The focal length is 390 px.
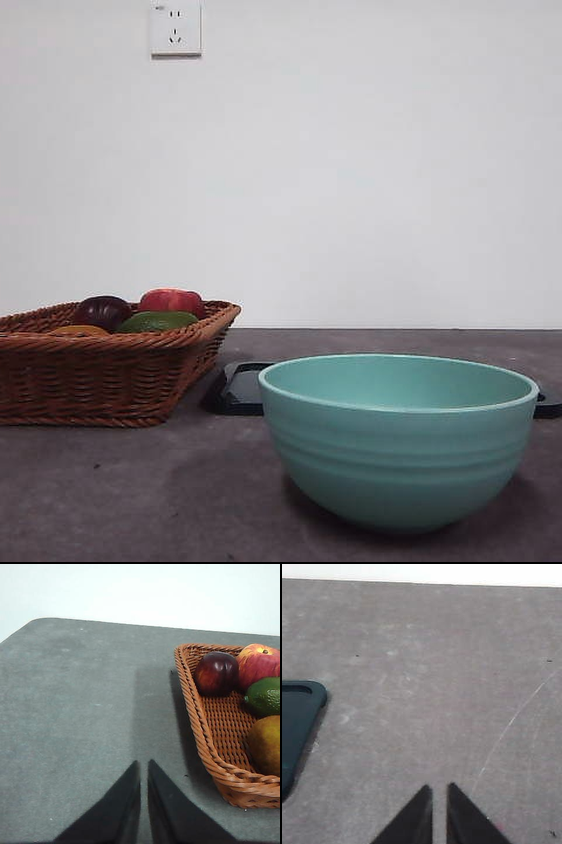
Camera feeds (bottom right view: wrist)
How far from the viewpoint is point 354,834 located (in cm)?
24.9

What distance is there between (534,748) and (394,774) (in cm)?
11.8

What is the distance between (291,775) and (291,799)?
0.018m

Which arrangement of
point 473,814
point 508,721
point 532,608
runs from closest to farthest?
point 473,814
point 508,721
point 532,608

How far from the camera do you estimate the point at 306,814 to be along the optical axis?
261 millimetres

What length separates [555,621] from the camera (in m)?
0.553

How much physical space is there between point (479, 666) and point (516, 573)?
1.007ft

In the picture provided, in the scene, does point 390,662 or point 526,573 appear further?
point 526,573

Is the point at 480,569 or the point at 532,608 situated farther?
the point at 480,569

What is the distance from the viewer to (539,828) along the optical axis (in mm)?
252

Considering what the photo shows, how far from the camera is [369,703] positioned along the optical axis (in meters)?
0.372

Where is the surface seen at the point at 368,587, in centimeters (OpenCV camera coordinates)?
(-9.1, -19.6, 66.2)

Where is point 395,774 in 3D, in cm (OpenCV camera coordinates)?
(-2.0, 5.3, 29.2)

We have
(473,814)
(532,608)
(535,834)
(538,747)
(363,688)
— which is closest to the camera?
(473,814)

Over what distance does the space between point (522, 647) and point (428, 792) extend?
399 mm

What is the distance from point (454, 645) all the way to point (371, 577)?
277 millimetres

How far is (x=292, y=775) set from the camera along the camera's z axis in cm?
28.4

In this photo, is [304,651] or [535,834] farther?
[304,651]

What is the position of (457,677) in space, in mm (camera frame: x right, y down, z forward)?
(39, -28, 416)

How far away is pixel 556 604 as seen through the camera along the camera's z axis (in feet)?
2.014

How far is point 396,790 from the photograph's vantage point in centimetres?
27.9

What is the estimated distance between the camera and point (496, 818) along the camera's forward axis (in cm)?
25.9

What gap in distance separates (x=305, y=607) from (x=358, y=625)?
0.336 feet
